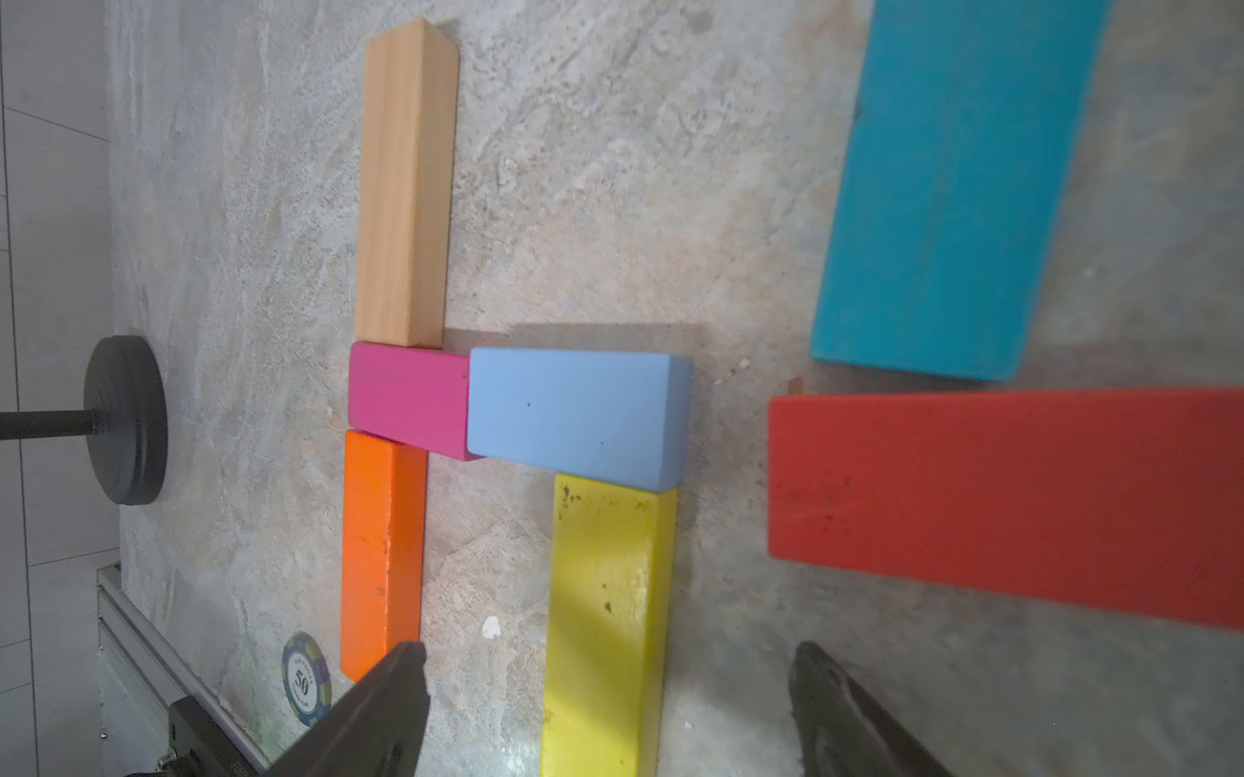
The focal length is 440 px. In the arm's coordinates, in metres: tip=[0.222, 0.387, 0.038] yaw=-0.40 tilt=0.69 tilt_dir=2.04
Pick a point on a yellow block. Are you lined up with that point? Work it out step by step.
Yellow block: pixel (606, 619)
Spot straight below the gripper: (627, 640)
Error right in the image ~ -0.006 m
Error up in the image ~ 0.003 m
Image right, in the arm's axes = (cos(yaw), sin(yaw)) = (cos(-0.40), sin(-0.40)) = (0.921, -0.389)
Image up, in the arm's axes = (-sin(yaw), cos(yaw)) = (0.389, 0.921)
Move = error right * image right + error up * image up = -0.006 * (0.921, -0.389) + 0.003 * (0.389, 0.921) = (-0.004, 0.005) m
Target = tip + move = (0.222, 0.387) + (-0.004, 0.005) = (0.218, 0.392) m
Distance to move = sqrt((-0.004)**2 + 0.005**2) = 0.006 m
Lined up (within 0.02 m)? 0.006 < 0.02, so yes
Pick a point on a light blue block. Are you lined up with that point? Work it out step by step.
Light blue block: pixel (575, 416)
Spot straight below the gripper: (627, 640)
Error right in the image ~ -0.013 m
Error up in the image ~ 0.049 m
Image right, in the arm's axes = (cos(yaw), sin(yaw)) = (cos(-0.40), sin(-0.40)) = (0.921, -0.389)
Image up, in the arm's axes = (-sin(yaw), cos(yaw)) = (0.389, 0.921)
Move = error right * image right + error up * image up = -0.013 * (0.921, -0.389) + 0.049 * (0.389, 0.921) = (0.007, 0.050) m
Target = tip + move = (0.222, 0.387) + (0.007, 0.050) = (0.229, 0.437) m
Distance to move = sqrt(0.007**2 + 0.050**2) = 0.050 m
Lined up (within 0.02 m)? 0.050 >= 0.02, so no
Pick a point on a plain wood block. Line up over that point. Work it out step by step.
Plain wood block: pixel (403, 182)
Spot straight below the gripper: (627, 640)
Error right in the image ~ -0.077 m
Error up in the image ~ 0.116 m
Image right, in the arm's axes = (cos(yaw), sin(yaw)) = (cos(-0.40), sin(-0.40)) = (0.921, -0.389)
Image up, in the arm's axes = (-sin(yaw), cos(yaw)) = (0.389, 0.921)
Move = error right * image right + error up * image up = -0.077 * (0.921, -0.389) + 0.116 * (0.389, 0.921) = (-0.026, 0.137) m
Target = tip + move = (0.222, 0.387) + (-0.026, 0.137) = (0.196, 0.524) m
Distance to move = sqrt((-0.026)**2 + 0.137**2) = 0.139 m
Already lined up (within 0.02 m)? 0.139 >= 0.02, so no
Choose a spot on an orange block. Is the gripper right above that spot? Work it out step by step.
Orange block: pixel (383, 544)
Spot straight below the gripper: (627, 640)
Error right in the image ~ -0.094 m
Error up in the image ~ 0.006 m
Image right, in the arm's axes = (cos(yaw), sin(yaw)) = (cos(-0.40), sin(-0.40)) = (0.921, -0.389)
Image up, in the arm's axes = (-sin(yaw), cos(yaw)) = (0.389, 0.921)
Move = error right * image right + error up * image up = -0.094 * (0.921, -0.389) + 0.006 * (0.389, 0.921) = (-0.084, 0.042) m
Target = tip + move = (0.222, 0.387) + (-0.084, 0.042) = (0.138, 0.429) m
Distance to move = sqrt((-0.084)**2 + 0.042**2) = 0.094 m
Lined up (within 0.02 m)? 0.094 >= 0.02, so no
